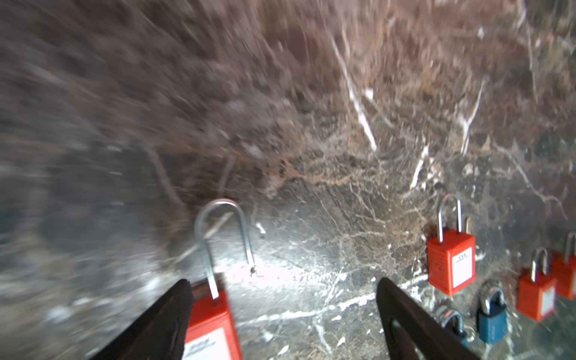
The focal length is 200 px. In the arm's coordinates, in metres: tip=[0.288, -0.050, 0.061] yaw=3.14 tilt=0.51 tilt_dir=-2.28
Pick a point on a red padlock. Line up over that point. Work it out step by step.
Red padlock: pixel (211, 324)
Going straight down, the gripper lands at: (255, 246)
Offset right in the image ≈ -0.030 m
Offset up in the image ≈ -0.033 m
Image right, in the arm's axes = (cos(yaw), sin(yaw)) = (cos(3.14), sin(3.14)) = (-1.000, 0.002)
Image up, in the arm's axes = (-sin(yaw), cos(yaw)) = (-0.002, -1.000)
Move = offset right × image right + offset up × image up = -0.030 × (-1.000, 0.002) + (-0.033) × (-0.002, -1.000) = (0.030, 0.033) m
New position = tip + move = (0.288, -0.050) + (0.030, 0.033) = (0.318, -0.017) m
Distance to move = √(0.030² + 0.033²) = 0.045 m
Already lined up (within 0.02 m)? 0.045 ≥ 0.02, so no
